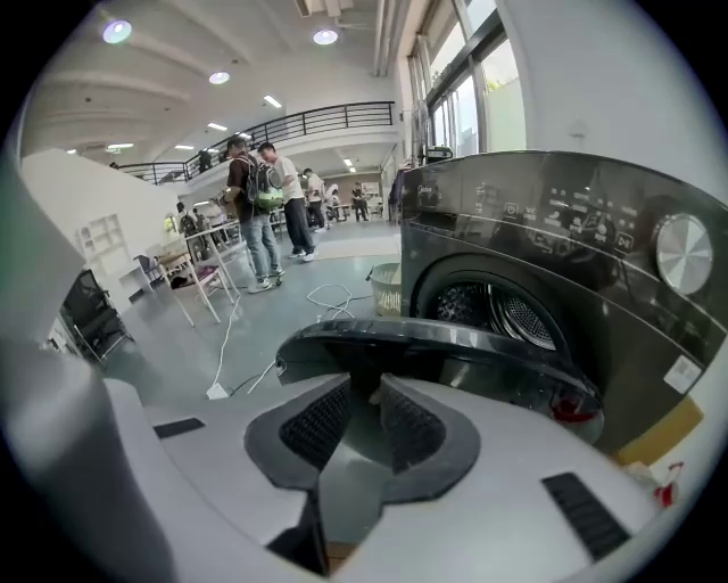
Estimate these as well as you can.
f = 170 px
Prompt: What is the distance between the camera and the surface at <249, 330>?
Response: The distance between the camera and the surface at <249, 330> comes out to 1.151m.

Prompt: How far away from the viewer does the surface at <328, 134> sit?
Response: The surface at <328, 134> appears at a camera distance of 3.923m.

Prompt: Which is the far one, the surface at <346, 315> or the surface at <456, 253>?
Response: Of the surface at <346, 315> and the surface at <456, 253>, the one farther from the camera is the surface at <346, 315>.

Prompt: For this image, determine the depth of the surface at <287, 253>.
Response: The distance from the camera to the surface at <287, 253> is 2.937m.

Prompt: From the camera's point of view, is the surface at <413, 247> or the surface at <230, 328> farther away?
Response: Between the surface at <230, 328> and the surface at <413, 247>, the greater distance from the camera belongs to the surface at <230, 328>.

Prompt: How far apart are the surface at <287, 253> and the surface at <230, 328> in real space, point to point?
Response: The surface at <230, 328> lies at a distance from the surface at <287, 253> of about 2.047m.

